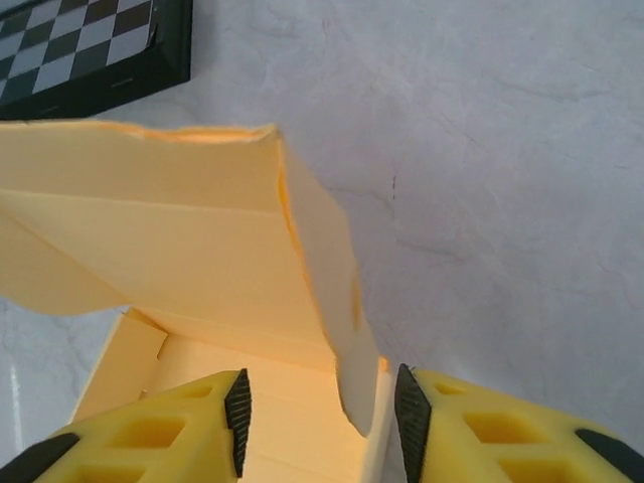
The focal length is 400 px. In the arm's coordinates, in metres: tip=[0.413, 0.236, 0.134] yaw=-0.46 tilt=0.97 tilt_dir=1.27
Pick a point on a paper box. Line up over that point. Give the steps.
Paper box: pixel (233, 302)
Where the gripper would land: (376, 424)
Gap right in the image ≈ -0.045 m
Gap up in the image ≈ 0.040 m
Image right, in the arm's axes = (cos(yaw), sin(yaw)) = (cos(-0.46), sin(-0.46)) = (0.896, -0.444)
Image up, in the arm's axes = (-sin(yaw), cos(yaw)) = (0.444, 0.896)
Move = gap right × image right + gap up × image up = -0.045 × (0.896, -0.444) + 0.040 × (0.444, 0.896) = (-0.023, 0.056) m
Goal = tip + move = (0.413, 0.236) + (-0.023, 0.056) = (0.390, 0.292) m
Length of the move = √((-0.023)² + 0.056²) = 0.061 m
Lined up before the move (within 0.02 m)? 0.061 ≥ 0.02, so no
